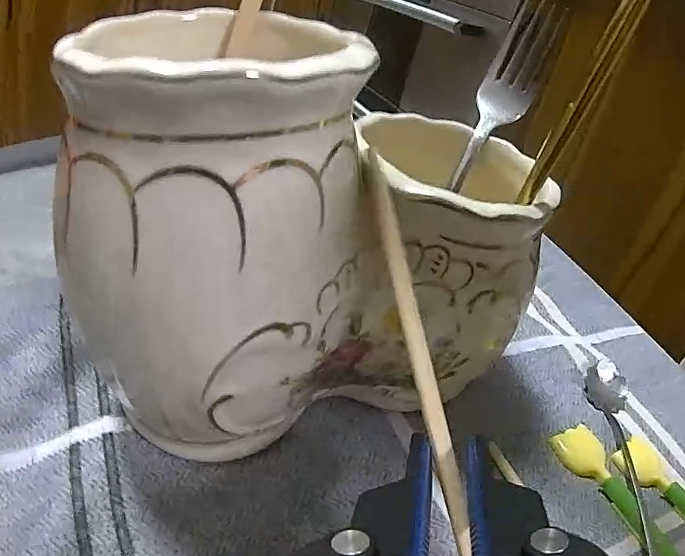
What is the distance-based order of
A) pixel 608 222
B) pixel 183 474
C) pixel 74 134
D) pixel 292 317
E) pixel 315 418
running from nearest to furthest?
1. pixel 74 134
2. pixel 292 317
3. pixel 183 474
4. pixel 315 418
5. pixel 608 222

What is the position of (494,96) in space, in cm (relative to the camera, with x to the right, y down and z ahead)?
(6.2, -8.1, 19.2)

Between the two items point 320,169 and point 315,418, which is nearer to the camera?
point 320,169

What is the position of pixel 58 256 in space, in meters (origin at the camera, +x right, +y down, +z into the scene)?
(-0.076, -0.008, 0.112)

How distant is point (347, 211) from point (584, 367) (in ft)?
0.580

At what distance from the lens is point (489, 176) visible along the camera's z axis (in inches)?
7.34

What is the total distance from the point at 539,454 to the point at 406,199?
0.125 metres

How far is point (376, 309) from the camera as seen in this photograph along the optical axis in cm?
14.4

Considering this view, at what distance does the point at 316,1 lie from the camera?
106.5cm

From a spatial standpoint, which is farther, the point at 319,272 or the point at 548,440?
the point at 548,440

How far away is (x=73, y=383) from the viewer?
17.4cm

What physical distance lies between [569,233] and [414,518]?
1.662ft

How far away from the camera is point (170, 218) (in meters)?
0.096

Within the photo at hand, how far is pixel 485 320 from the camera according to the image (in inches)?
6.04

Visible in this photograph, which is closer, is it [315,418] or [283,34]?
[283,34]

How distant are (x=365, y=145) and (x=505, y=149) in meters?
0.080

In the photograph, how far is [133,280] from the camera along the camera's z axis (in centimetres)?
10.1

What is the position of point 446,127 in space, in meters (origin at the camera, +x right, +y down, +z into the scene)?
(0.041, -0.064, 0.192)

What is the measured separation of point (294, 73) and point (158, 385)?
0.084 metres

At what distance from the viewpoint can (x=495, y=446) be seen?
0.600 feet

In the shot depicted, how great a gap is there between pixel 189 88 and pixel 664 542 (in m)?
0.222

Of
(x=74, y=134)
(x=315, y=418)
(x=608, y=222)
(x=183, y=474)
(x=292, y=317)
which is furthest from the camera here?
(x=608, y=222)

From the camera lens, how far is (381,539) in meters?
0.079
